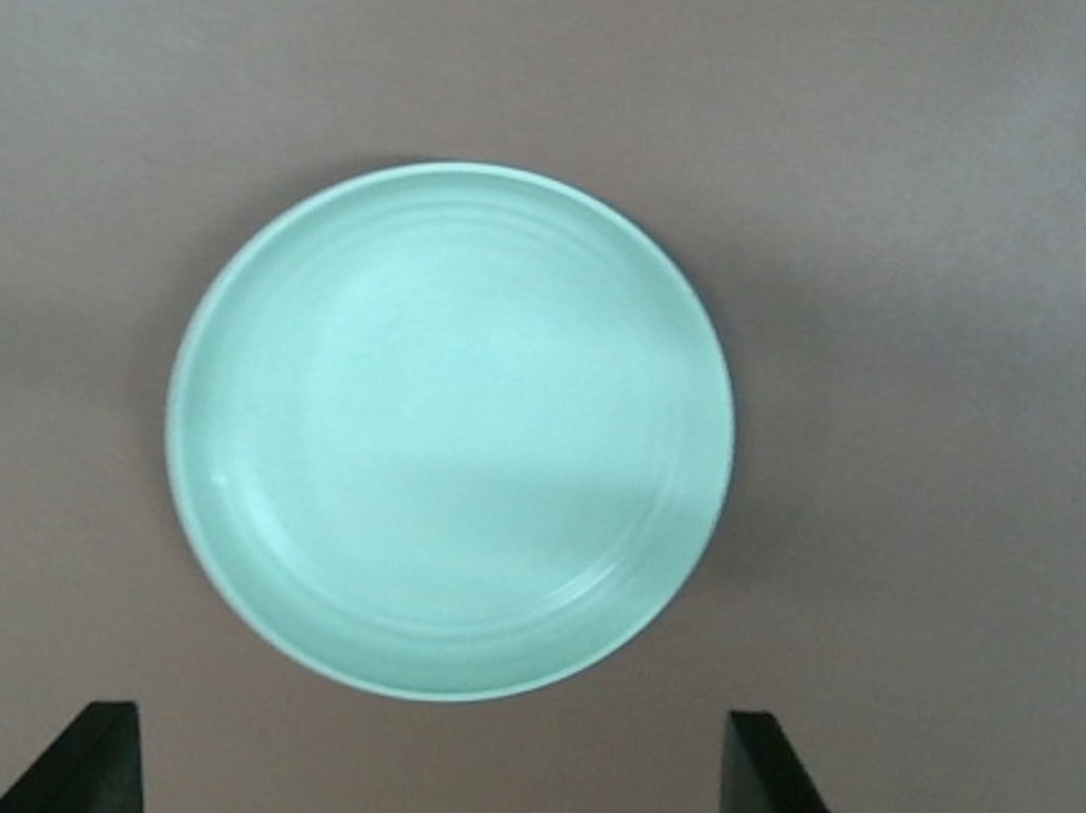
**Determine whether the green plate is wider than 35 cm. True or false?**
false

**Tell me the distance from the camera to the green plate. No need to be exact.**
37 cm

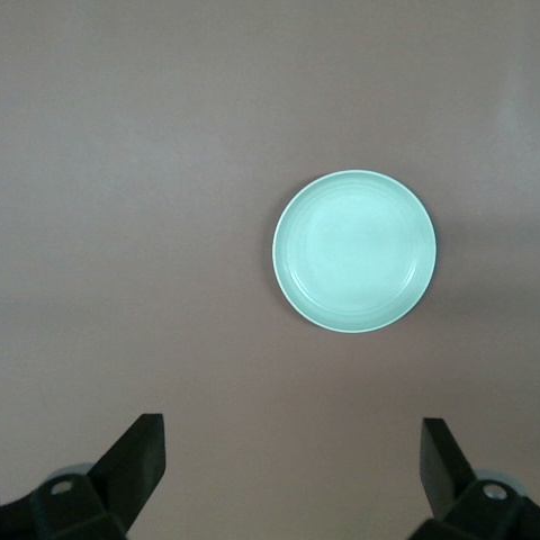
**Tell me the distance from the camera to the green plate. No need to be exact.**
55 cm

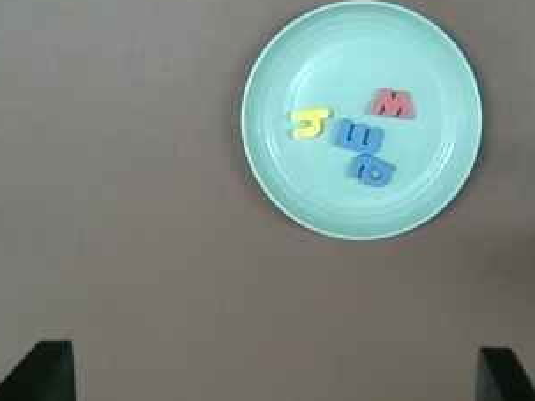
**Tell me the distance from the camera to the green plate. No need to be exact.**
59 cm

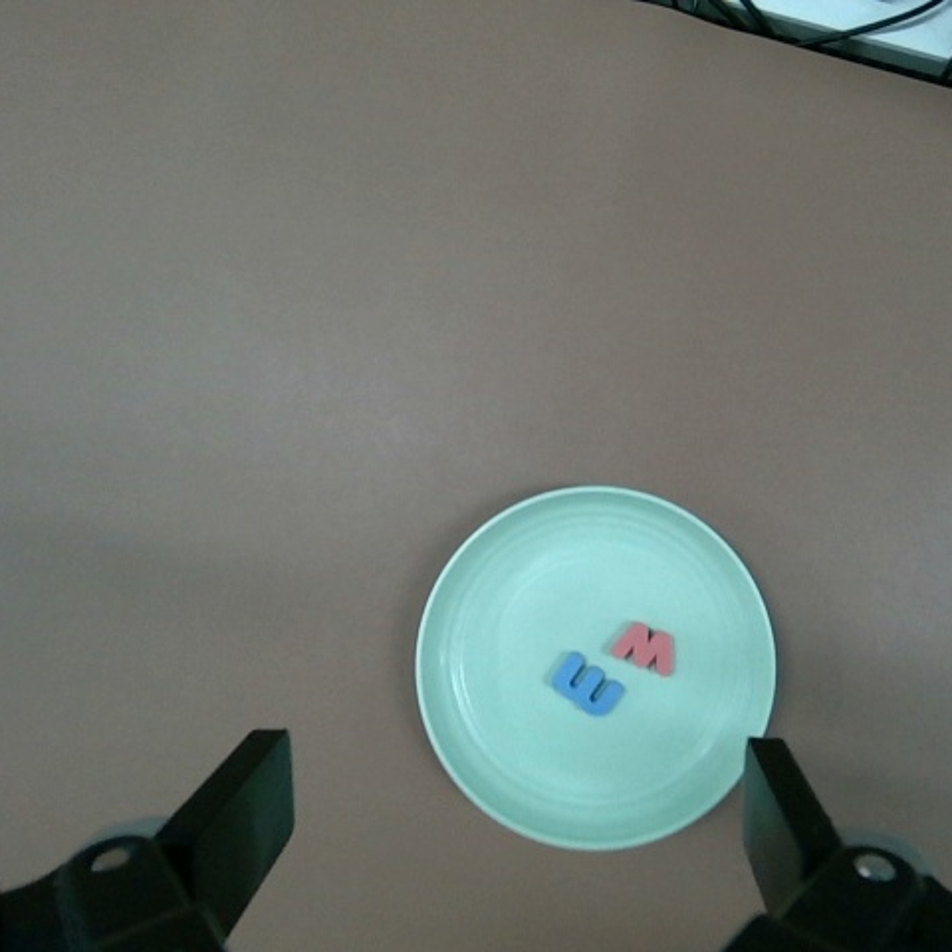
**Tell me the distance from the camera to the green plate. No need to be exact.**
45 cm

